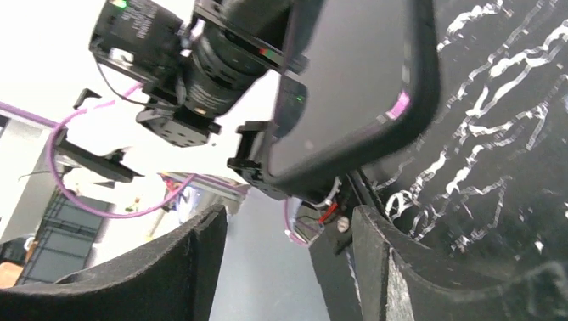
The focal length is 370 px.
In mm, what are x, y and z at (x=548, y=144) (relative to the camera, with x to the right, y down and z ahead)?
(204, -12, 271)

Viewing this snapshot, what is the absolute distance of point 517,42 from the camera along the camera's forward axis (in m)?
0.334

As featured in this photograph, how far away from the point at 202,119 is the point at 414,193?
0.225m

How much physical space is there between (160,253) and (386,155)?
64 millimetres

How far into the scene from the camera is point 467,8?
1.366 feet

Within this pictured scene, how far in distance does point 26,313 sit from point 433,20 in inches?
4.17

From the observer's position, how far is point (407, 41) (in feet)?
0.307

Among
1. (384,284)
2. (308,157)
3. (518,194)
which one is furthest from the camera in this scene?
(518,194)

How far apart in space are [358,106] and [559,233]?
22.8cm

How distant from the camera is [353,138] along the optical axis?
0.324 ft

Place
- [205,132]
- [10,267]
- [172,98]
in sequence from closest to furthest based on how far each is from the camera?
1. [172,98]
2. [205,132]
3. [10,267]

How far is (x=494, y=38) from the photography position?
14.26 inches

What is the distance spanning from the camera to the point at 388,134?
0.091m

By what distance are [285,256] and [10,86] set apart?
0.574m

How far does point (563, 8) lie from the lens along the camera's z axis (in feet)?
1.002

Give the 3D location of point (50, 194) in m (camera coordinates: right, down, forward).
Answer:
(-0.574, 0.085, 0.934)

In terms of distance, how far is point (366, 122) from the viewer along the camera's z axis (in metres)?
0.096

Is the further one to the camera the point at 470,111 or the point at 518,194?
the point at 470,111

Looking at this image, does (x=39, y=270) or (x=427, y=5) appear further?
(x=39, y=270)

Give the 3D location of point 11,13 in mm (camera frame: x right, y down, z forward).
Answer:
(-441, -239, 626)

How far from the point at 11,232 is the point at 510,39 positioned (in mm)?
994

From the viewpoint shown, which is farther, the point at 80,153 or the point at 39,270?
the point at 39,270

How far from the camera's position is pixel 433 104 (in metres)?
0.089
